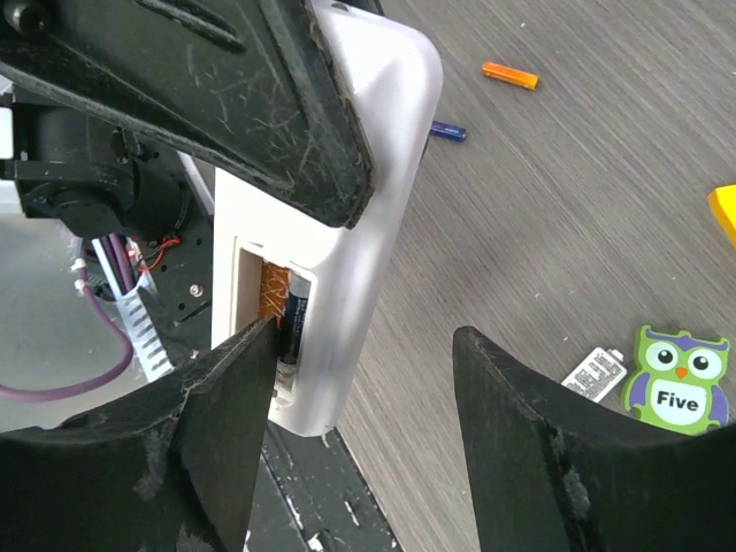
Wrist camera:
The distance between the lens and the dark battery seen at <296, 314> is 13.7cm.
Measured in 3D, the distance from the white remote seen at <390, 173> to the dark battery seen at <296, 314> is 5.1cm.
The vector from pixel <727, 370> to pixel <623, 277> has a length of 8.2cm.
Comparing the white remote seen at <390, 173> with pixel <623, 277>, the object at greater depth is pixel <623, 277>.
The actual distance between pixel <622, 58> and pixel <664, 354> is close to 21.2cm.
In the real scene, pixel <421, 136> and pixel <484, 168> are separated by 28.2cm, point to point.
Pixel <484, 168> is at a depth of 37.0cm.
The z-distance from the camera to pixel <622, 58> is 35.4cm.
